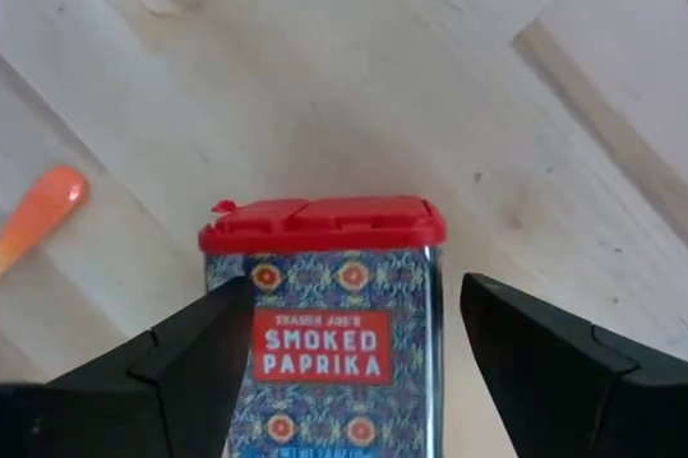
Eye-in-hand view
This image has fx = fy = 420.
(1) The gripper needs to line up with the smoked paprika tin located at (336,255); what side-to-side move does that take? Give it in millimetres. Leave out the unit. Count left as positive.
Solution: +8
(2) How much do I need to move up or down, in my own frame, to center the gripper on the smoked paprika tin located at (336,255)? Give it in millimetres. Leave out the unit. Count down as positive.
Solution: -12
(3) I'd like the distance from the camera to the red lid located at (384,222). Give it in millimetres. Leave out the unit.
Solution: 102
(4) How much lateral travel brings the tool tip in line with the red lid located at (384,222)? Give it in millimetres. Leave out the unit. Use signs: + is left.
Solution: -4
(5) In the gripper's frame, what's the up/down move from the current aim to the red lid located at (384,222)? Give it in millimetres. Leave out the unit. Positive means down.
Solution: -21
